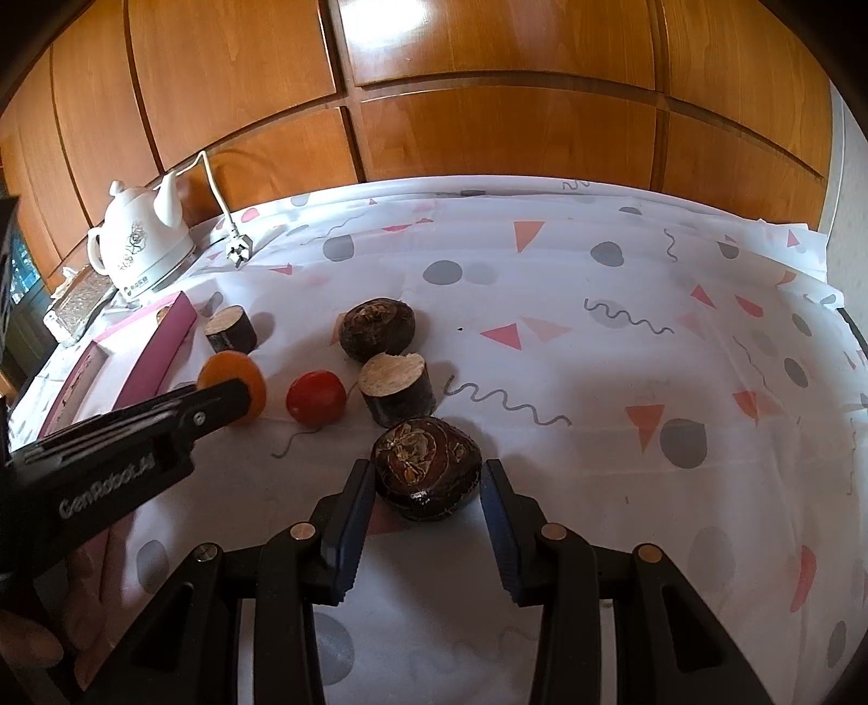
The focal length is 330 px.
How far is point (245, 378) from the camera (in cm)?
15.3
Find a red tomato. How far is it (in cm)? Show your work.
Position in the image: (318, 395)
Opposite edges: (307, 373), (324, 424)
Apparent span = sqrt((324 - 307)^2 + (424 - 373)^2) = 54 px
Physical span: about 2.7 cm
Depth = focal length * physical span / apparent span = 330 * 2.7 / 54 = 16.5 cm
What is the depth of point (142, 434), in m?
0.061
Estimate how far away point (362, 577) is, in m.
0.112
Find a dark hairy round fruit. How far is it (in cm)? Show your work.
Position in the image: (426, 463)
Opposite edges: (384, 433), (464, 500)
Apparent span = sqrt((464 - 384)^2 + (500 - 433)^2) = 104 px
Physical span: about 4.0 cm
Depth = focal length * physical span / apparent span = 330 * 4.0 / 104 = 12.7 cm
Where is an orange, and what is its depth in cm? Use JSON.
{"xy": [224, 365], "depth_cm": 14.8}
